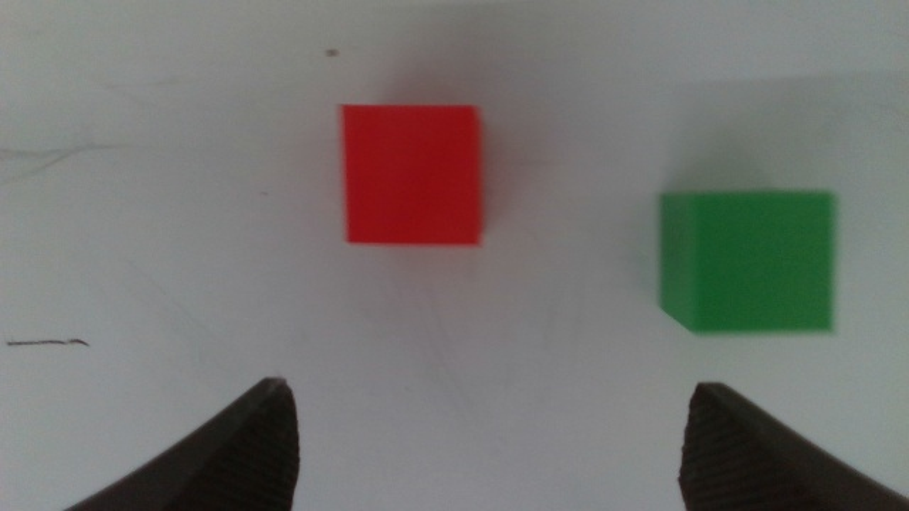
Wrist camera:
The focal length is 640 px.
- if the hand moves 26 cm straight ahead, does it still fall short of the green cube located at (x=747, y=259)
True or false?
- False
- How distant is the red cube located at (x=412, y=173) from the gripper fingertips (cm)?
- 12.5 cm
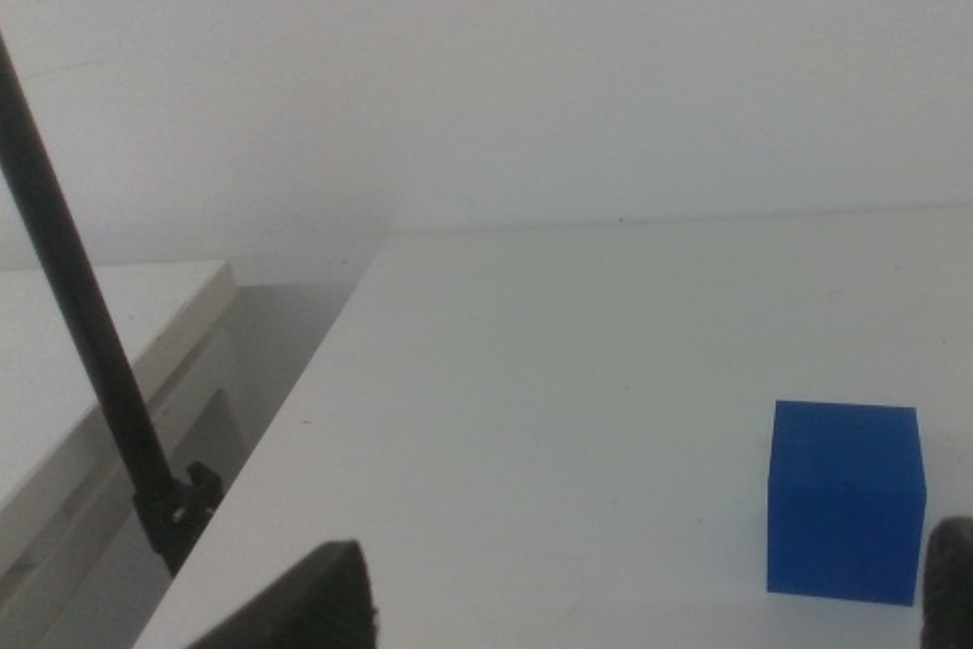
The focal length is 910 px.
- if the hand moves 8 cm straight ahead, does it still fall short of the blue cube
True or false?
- True
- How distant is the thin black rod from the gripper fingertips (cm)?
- 39.0 cm
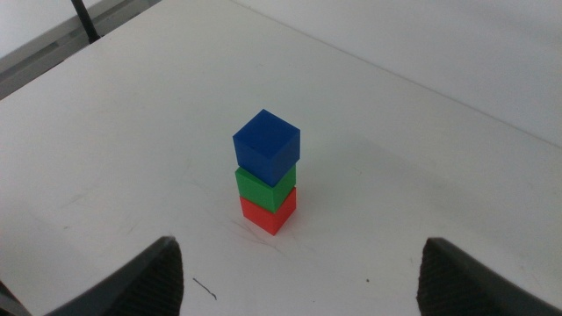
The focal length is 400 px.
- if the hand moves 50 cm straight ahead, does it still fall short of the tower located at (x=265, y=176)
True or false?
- False
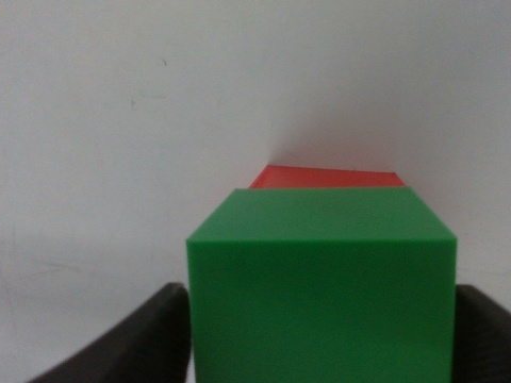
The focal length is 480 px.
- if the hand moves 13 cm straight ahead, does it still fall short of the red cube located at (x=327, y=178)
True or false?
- False
